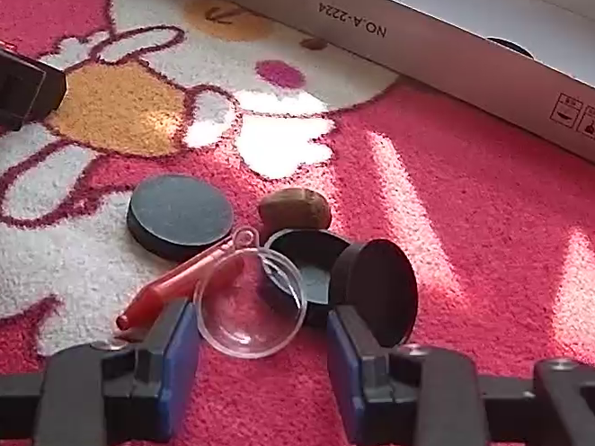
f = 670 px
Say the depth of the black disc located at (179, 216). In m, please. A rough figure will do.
0.21 meters.
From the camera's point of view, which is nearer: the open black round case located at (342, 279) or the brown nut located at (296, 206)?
The open black round case.
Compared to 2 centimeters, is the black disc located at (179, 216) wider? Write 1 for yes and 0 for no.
1
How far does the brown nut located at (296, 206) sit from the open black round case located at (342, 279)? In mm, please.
41 millimeters.
